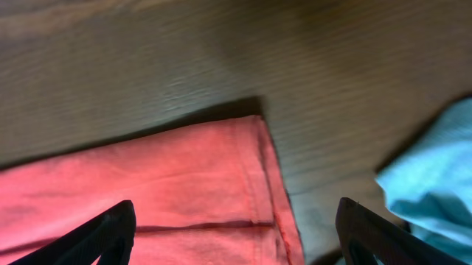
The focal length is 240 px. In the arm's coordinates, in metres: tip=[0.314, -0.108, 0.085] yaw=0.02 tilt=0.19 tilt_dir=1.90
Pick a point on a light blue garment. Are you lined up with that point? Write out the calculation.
Light blue garment: pixel (425, 181)
Going straight down, the gripper lands at: (241, 146)
Gap right in the picture ~ 0.137 m
Gap up in the picture ~ -0.022 m
Picture right, in the arm's axes = (cos(yaw), sin(yaw)) = (cos(0.02), sin(0.02)) = (1.000, 0.020)
Picture up, in the arm's axes = (-sin(yaw), cos(yaw)) = (-0.020, 1.000)
Move = gap right * picture right + gap up * picture up = 0.137 * (1.000, 0.020) + (-0.022) * (-0.020, 1.000) = (0.137, -0.019) m
Target = tip + move = (0.314, -0.108) + (0.137, -0.019) = (0.451, -0.127) m
Distance to move = sqrt(0.137**2 + (-0.019)**2) = 0.138 m
Lined up (within 0.02 m)? 0.138 >= 0.02, so no
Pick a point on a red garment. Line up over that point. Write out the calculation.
Red garment: pixel (195, 173)
Going straight down, the gripper lands at: (241, 146)
Gap right in the picture ~ -0.037 m
Gap up in the picture ~ -0.024 m
Picture right, in the arm's axes = (cos(yaw), sin(yaw)) = (cos(0.02), sin(0.02)) = (1.000, 0.020)
Picture up, in the arm's axes = (-sin(yaw), cos(yaw)) = (-0.020, 1.000)
Move = gap right * picture right + gap up * picture up = -0.037 * (1.000, 0.020) + (-0.024) * (-0.020, 1.000) = (-0.037, -0.025) m
Target = tip + move = (0.314, -0.108) + (-0.037, -0.025) = (0.277, -0.133) m
Distance to move = sqrt((-0.037)**2 + (-0.025)**2) = 0.045 m
Lined up already (within 0.02 m)? 0.045 >= 0.02, so no
